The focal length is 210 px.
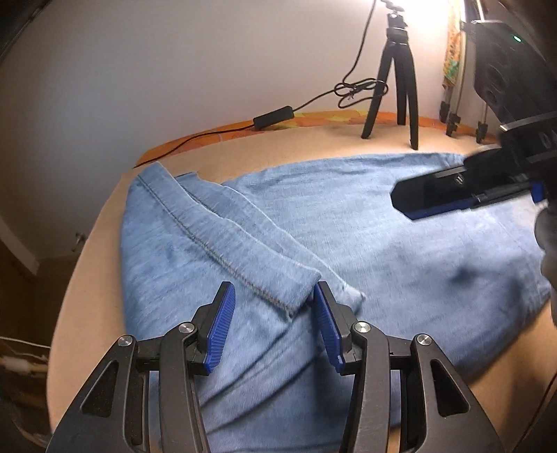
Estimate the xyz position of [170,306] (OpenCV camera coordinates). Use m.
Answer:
(-0.074, 0.053, 0.133)

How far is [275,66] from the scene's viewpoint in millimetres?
320

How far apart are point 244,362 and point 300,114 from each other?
0.40m

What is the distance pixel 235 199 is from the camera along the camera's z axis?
0.20 metres

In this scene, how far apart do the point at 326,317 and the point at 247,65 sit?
0.43 metres

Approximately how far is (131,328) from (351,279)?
166 mm

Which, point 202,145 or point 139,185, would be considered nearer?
point 139,185

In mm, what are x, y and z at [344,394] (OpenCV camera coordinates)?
(38, 87, 88)

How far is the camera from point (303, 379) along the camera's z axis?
100 mm

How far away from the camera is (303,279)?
0.433ft

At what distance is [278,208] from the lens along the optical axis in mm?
186

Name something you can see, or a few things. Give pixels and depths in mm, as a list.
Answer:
- black tripod [401,81]: 261 mm
- leg hems [222,240]: 163 mm

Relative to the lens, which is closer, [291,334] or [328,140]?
[291,334]

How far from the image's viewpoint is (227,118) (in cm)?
39.2

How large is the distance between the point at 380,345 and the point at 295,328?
0.06m

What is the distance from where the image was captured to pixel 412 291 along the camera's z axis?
0.13 meters

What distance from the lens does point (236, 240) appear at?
0.16 meters
